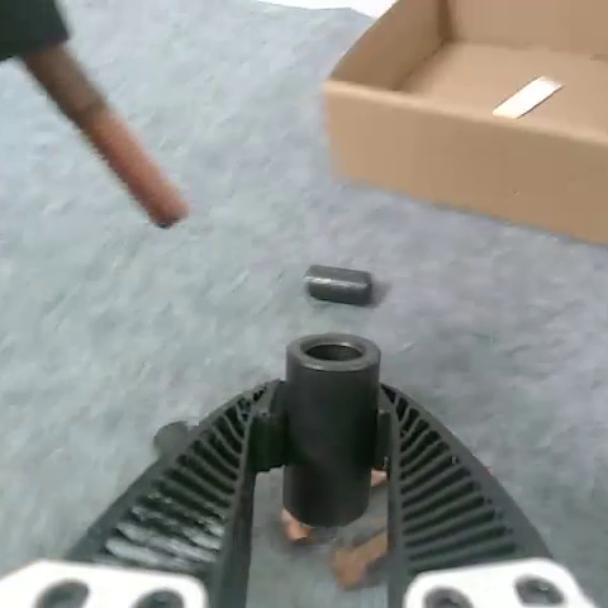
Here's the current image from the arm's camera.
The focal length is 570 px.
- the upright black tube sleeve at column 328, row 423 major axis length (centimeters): 4
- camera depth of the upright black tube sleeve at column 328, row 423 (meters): 0.12
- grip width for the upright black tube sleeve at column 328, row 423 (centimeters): 2
